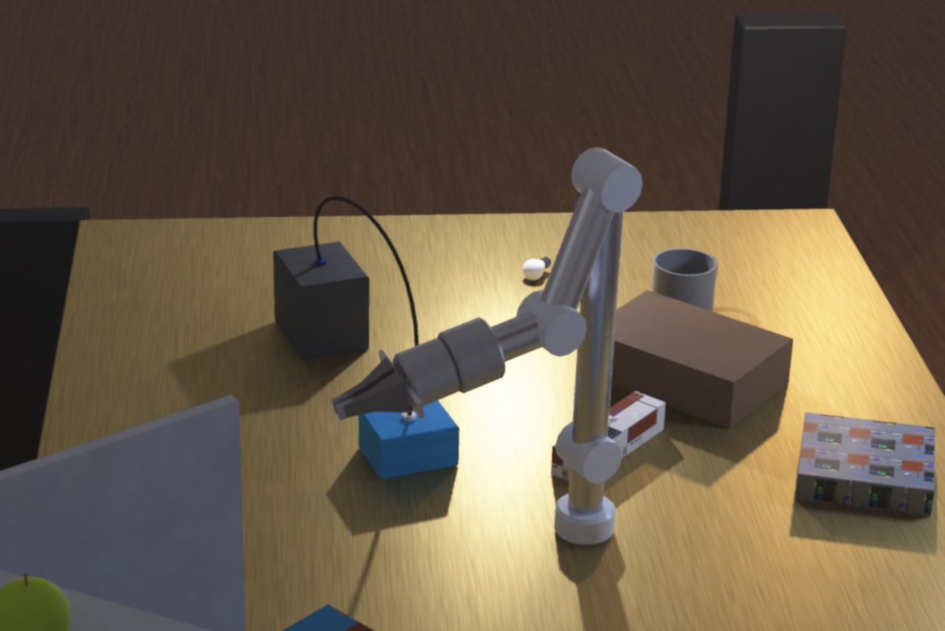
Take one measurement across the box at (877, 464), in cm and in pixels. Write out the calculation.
True span ≈ 16.2 cm
Endpoints: (799, 455), (934, 472)
Span in the image = √((934 − 799)² + (472 − 455)²) = 136 px
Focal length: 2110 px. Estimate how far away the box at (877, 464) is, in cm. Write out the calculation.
Depth = focal length × true span ÷ span in the image = 2110 × 16.2 ÷ 136 = 251.3 cm
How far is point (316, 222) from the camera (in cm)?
278.0
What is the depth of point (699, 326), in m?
2.804
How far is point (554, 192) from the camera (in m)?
5.453
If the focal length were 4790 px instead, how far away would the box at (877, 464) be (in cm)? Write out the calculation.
Depth = focal length × true span ÷ span in the image = 4790 × 16.2 ÷ 136 = 570.6 cm
